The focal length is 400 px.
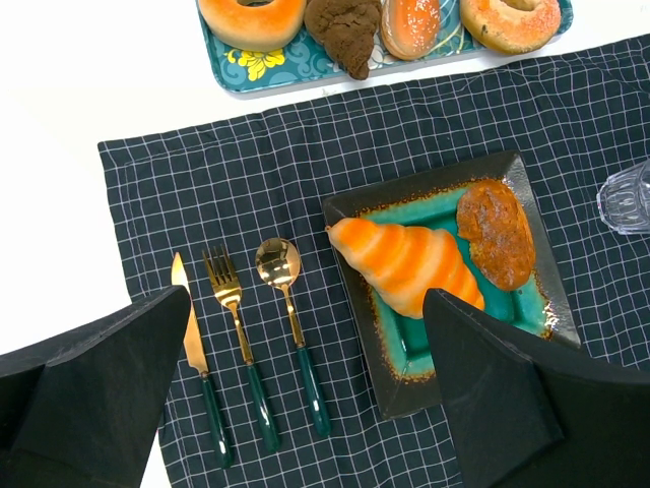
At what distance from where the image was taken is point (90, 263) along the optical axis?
0.353 m

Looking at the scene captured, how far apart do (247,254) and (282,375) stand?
0.378ft

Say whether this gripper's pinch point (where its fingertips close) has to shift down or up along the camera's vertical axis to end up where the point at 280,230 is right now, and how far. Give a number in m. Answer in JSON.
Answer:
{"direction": "up", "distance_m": 0.036}

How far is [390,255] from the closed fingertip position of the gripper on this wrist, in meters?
0.186

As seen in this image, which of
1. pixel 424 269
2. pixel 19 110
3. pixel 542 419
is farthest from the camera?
pixel 19 110

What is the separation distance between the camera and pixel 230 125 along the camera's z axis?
376 millimetres

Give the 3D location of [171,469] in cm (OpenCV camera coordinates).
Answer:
(-13.1, 19.1, 34.3)

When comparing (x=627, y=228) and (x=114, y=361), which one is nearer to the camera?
(x=114, y=361)

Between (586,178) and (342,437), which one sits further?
(586,178)

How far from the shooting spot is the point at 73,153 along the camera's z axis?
36.0cm

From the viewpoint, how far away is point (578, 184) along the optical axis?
1.305 feet

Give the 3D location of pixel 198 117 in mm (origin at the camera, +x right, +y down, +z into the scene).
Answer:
(-116, -126, 374)

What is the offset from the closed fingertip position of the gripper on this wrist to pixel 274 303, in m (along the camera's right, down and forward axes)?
(-0.037, 0.032, 0.216)

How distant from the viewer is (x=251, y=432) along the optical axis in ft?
1.165

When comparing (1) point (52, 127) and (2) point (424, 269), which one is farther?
(1) point (52, 127)

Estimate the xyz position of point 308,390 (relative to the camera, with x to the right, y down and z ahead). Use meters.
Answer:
(-0.011, 0.126, 0.357)

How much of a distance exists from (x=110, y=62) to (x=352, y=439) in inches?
16.45

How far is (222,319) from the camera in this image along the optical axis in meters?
0.360

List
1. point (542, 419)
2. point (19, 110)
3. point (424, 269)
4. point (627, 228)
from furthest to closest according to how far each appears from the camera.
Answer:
point (627, 228), point (19, 110), point (424, 269), point (542, 419)

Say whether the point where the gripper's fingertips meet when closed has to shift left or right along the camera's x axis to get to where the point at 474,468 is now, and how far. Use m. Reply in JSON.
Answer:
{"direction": "right", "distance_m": 0.046}

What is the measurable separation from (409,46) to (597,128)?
0.742 feet

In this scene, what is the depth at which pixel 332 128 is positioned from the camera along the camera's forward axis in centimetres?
38.6

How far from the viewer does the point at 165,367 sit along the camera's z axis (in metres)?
0.125

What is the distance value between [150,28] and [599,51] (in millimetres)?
467

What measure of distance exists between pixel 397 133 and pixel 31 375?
14.77 inches

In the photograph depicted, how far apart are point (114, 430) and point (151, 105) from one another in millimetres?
348

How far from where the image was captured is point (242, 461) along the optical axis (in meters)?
0.352
